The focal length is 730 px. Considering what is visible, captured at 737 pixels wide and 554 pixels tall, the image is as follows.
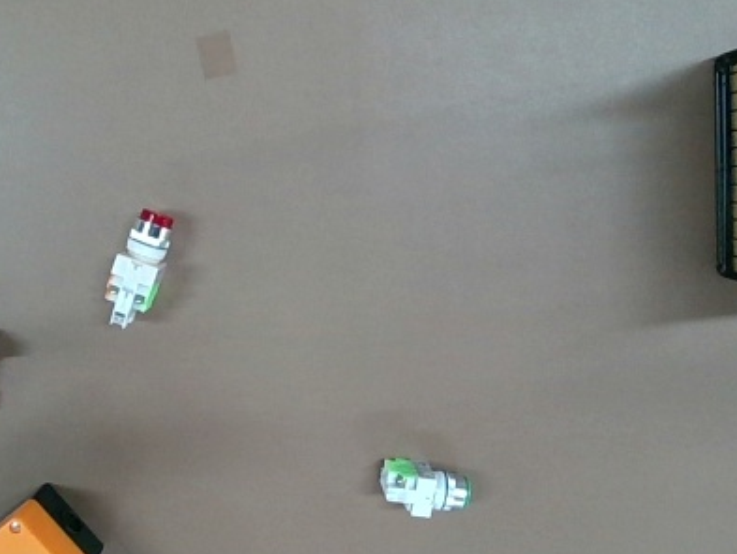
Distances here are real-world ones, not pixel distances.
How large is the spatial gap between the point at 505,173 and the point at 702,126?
0.144 meters

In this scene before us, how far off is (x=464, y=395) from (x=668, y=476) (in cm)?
17.6

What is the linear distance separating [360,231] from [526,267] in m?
0.125

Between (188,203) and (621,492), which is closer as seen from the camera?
(188,203)

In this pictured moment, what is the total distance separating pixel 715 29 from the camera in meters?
0.541

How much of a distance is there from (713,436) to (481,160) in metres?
0.282

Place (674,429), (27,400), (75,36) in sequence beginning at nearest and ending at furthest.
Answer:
1. (75,36)
2. (27,400)
3. (674,429)

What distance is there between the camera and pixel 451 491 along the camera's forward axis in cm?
53.8

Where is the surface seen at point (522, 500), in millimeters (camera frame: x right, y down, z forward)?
(119, 175, 577)

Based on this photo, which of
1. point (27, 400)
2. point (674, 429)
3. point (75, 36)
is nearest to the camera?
point (75, 36)

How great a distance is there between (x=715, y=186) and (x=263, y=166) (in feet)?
1.073

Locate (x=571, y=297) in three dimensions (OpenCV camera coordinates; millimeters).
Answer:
(148, 16, 558)

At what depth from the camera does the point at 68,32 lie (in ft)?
1.617

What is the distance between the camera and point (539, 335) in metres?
0.559

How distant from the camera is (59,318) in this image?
51.9 centimetres

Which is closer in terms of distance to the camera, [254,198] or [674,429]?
[254,198]

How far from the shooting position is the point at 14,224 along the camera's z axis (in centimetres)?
50.6

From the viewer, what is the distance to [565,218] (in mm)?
549

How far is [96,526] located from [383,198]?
13.31 inches

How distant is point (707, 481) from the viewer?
1.937 ft

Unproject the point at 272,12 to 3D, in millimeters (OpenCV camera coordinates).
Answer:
(-67, -183, 506)

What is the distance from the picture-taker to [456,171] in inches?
21.08

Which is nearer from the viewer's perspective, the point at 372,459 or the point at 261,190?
the point at 261,190
